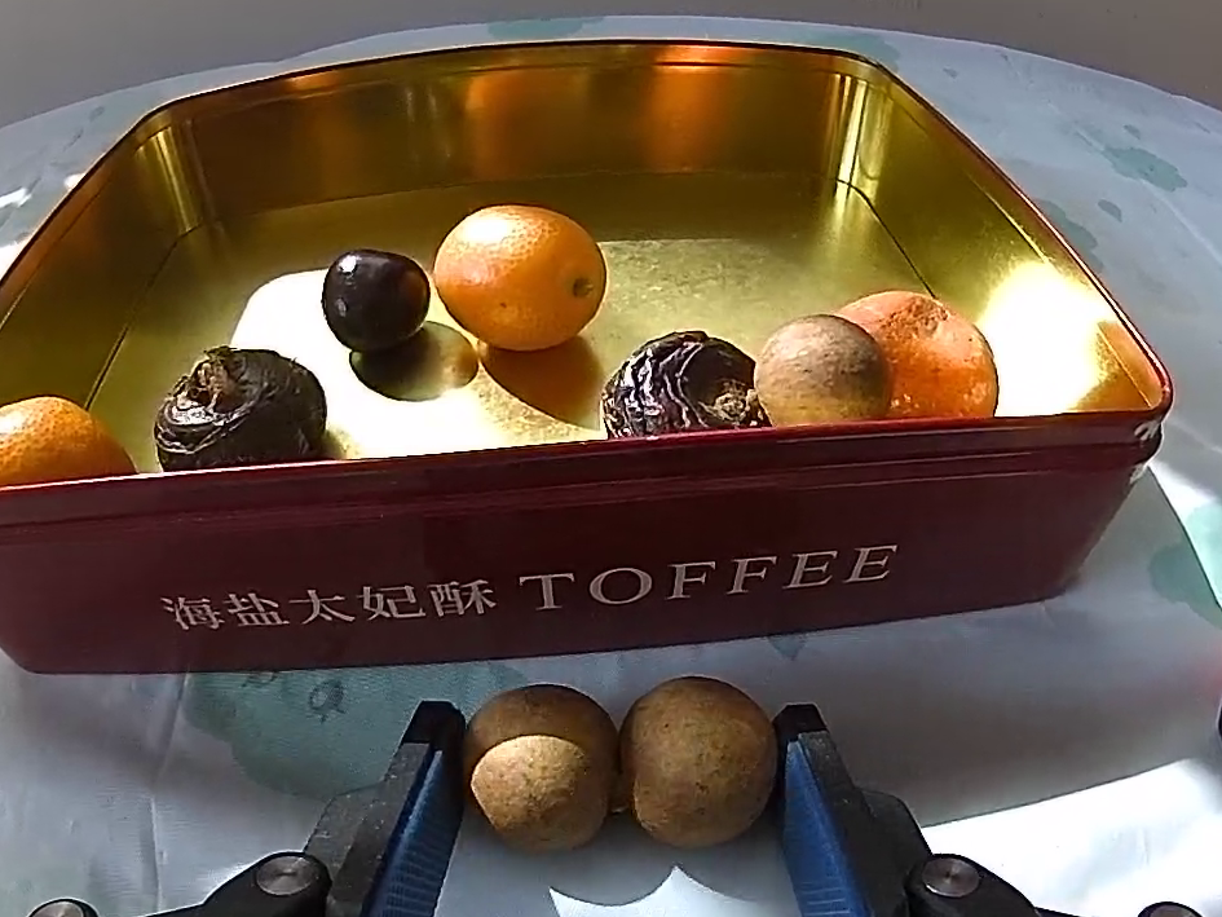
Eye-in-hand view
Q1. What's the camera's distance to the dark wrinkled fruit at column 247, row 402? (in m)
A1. around 0.145 m

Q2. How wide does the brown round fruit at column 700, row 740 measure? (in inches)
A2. around 0.9 in

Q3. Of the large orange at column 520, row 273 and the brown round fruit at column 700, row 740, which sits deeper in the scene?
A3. the large orange

